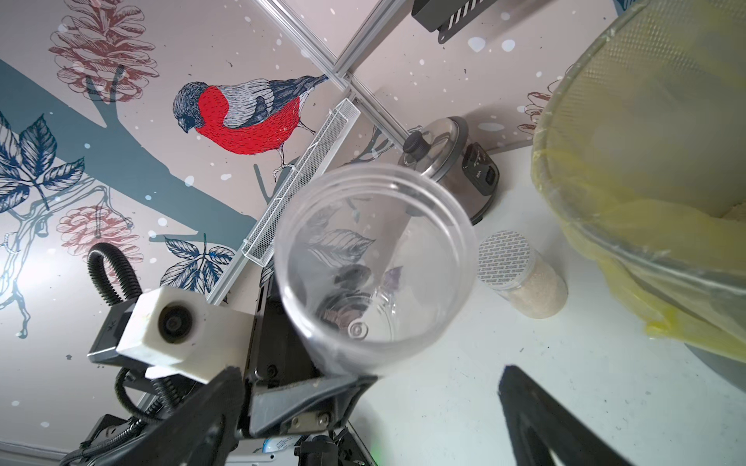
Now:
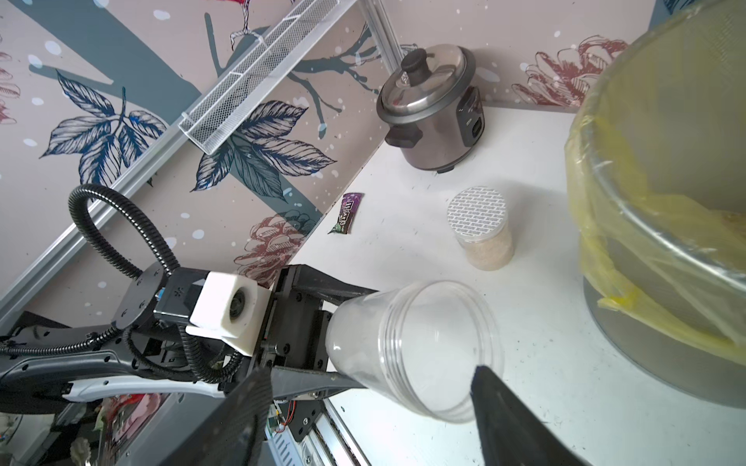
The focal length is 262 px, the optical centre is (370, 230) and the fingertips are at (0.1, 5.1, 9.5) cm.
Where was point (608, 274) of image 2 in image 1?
[639, 297]
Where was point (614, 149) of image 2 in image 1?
[571, 174]
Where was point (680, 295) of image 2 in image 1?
[686, 307]
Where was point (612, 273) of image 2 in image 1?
[643, 296]
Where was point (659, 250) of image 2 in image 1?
[628, 262]
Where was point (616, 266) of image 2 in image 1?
[643, 287]
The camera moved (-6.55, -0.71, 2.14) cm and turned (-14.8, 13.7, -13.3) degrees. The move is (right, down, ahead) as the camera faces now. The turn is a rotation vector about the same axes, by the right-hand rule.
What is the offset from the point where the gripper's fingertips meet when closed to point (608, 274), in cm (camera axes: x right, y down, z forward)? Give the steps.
In image 1: (639, 297)
Lens distortion: small
Without the rotation = (639, 297) rotated by (14.8, -13.7, 13.3) degrees = (516, 264)
Parallax in x = 516 − 608 = -92 px
Pixels from centre = 516 − 370 = 146 px
Depth = (focal length × move right − pixels from centre × move ahead) / parallax = (262 × (-6.55) − 146 × 2.14) / (-92) = (-1716.1 − 312.44) / (-92) = -2028.54 / (-92) = 22.0 cm
Right of the camera ≈ 20.0 cm
Down from the camera ≈ 3.5 cm
From the fingertips = (right, down, depth) − fingertips = (20.0, 3.5, 22.0) − (0.1, 5.1, 9.5) = (19.9, -1.6, 12.5) cm
If I closed now, would that point be between the fingertips? no
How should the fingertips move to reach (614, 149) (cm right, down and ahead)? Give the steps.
In image 1: (571, 174)
Lens distortion: small
Without the rotation = (571, 174) rotated by (14.8, -13.7, 13.3) degrees = (509, 151)
Parallax in x = 509 − 614 = -105 px
Pixels from centre = 509 − 370 = 139 px
Depth = (focal length × move right − pixels from centre × move ahead) / parallax = (262 × (-6.55) − 139 × 2.14) / (-105) = (-1716.1 − 297.46) / (-105) = -2013.56 / (-105) = 19.2 cm
Right of the camera ≈ 17.9 cm
Down from the camera ≈ -5.5 cm
From the fingertips = (right, down, depth) − fingertips = (17.9, -5.5, 19.2) − (0.1, 5.1, 9.5) = (17.8, -10.6, 9.7) cm
If I closed now, would that point be between the fingertips? no
